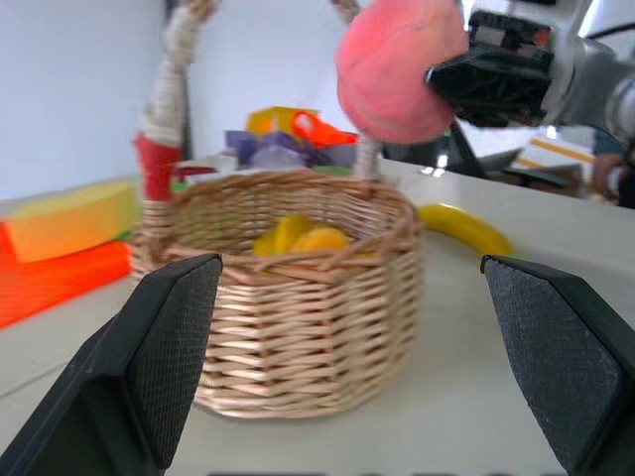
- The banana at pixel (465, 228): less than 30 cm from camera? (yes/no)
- no
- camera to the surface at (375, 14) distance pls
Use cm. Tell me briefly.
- The camera sees the surface at (375, 14) at a depth of 19.5 cm.
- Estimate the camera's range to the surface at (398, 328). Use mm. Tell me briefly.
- Looking through the camera, the surface at (398, 328) is about 243 mm away.
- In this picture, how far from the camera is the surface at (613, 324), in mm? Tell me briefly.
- In camera coordinates, the surface at (613, 324) has a depth of 64 mm.
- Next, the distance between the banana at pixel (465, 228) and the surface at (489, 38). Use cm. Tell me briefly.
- The Euclidean distance from the banana at pixel (465, 228) to the surface at (489, 38) measures 27.6 cm.
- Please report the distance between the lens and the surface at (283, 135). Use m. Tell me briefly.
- Along the camera's viewing axis, the surface at (283, 135) is 0.687 m out.
